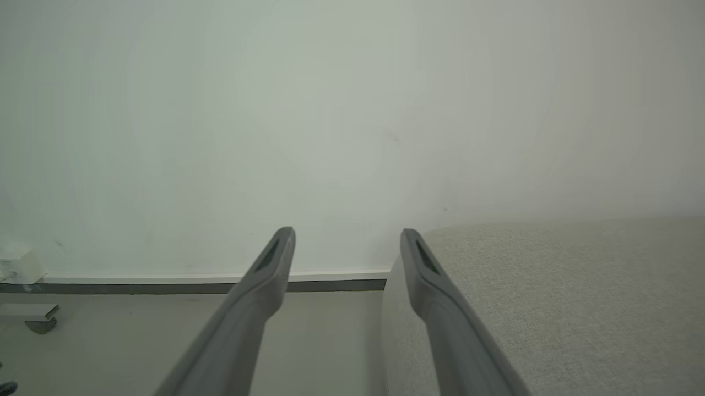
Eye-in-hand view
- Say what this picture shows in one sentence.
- Two grey gripper fingers point towards a plain pale wall, with a rounded, light fabric-like surface on the right and a grey floor below.
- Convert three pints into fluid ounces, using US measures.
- Three US pints are 48 US fluid ounces.
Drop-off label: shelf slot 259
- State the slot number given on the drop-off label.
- The drop-off label gives slot 259.
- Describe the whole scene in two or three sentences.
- The view looks past a pair of gripper fingers at a mostly bare wall with a dark strip along its base. A textured, light-coloured object with a rounded corner fills the lower right. At the lower left, parts of a few small objects can be seen near the floor.
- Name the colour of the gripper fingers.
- The gripper fingers are grey.
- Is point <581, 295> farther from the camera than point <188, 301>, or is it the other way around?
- Point <188, 301>
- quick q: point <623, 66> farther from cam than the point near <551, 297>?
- Yes
